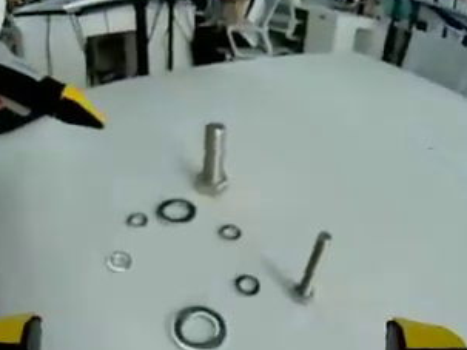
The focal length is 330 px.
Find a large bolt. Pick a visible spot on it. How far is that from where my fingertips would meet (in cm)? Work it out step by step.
Where the fingertips would meet: pixel (206, 330), depth ~ 12.5 cm
Large bolt: pixel (211, 181), depth ~ 30.3 cm
Forward = object depth - fingertip depth = 30.3 - 12.5 = 17.8 cm
Right of the fingertips ~ 1.0 cm
Down from the fingertips ~ -6.1 cm
Total distance = sqrt(forward**2 + right**2 + down**2) = sqrt(17.8**2 + 1.0**2 + (-6.1)**2) = 18.8 cm
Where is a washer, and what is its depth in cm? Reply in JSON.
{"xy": [194, 347], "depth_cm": 18.2}
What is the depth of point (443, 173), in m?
0.357
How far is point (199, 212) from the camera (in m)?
0.289
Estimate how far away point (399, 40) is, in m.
2.788
